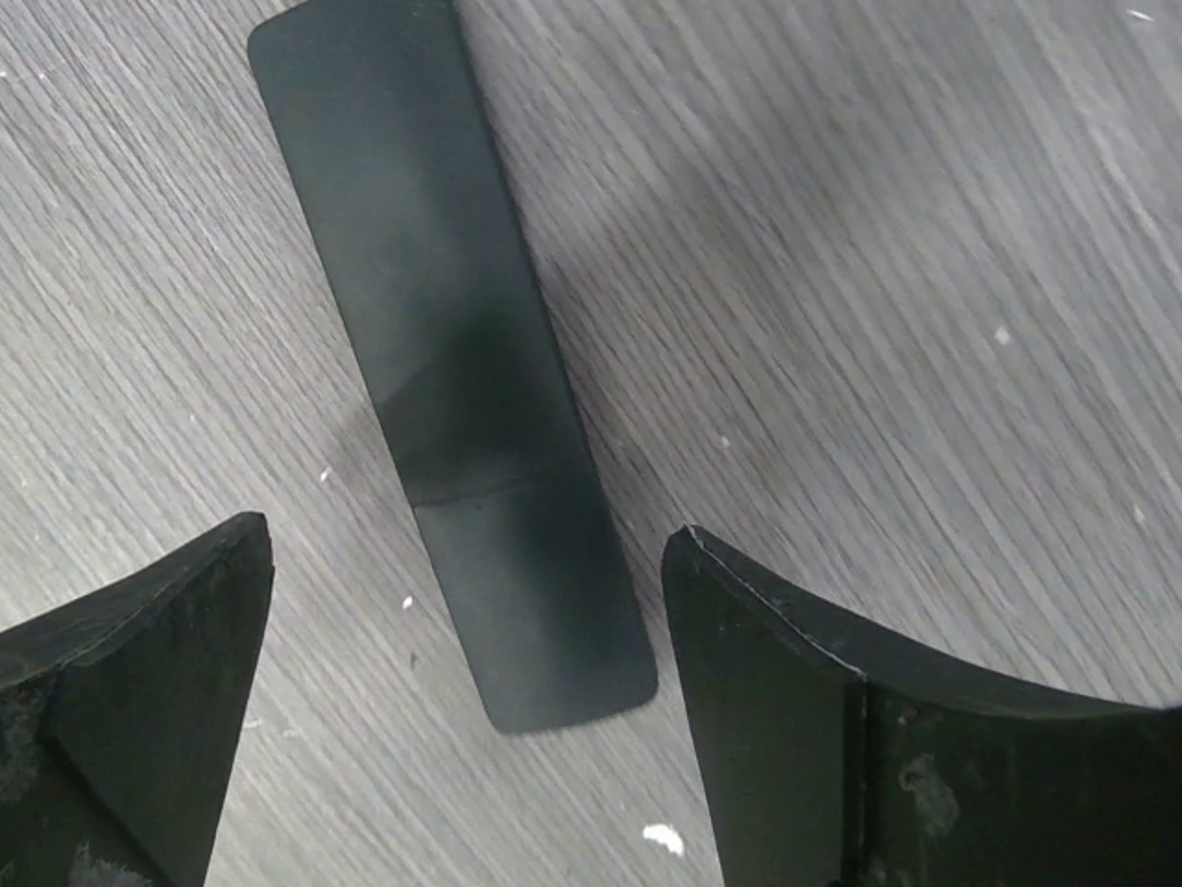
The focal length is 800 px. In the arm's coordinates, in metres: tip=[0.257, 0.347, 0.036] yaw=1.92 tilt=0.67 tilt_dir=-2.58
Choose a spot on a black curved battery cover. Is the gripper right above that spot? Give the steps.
Black curved battery cover: pixel (359, 63)
Spot straight below the gripper: (476, 516)
Error right in the picture ≈ -0.023 m
Error up in the picture ≈ 0.086 m
Picture right, in the arm's axes = (cos(yaw), sin(yaw)) = (cos(1.92), sin(1.92)) = (-0.342, 0.940)
Picture up, in the arm's axes = (-sin(yaw), cos(yaw)) = (-0.940, -0.342)
Move = error right × picture right + error up × picture up = -0.023 × (-0.342, 0.940) + 0.086 × (-0.940, -0.342) = (-0.073, -0.051) m
New position = tip + move = (0.257, 0.347) + (-0.073, -0.051) = (0.184, 0.296) m
Length of the move = √((-0.073)² + (-0.051)²) = 0.089 m
Lined up (within 0.02 m)? 0.089 ≥ 0.02, so no
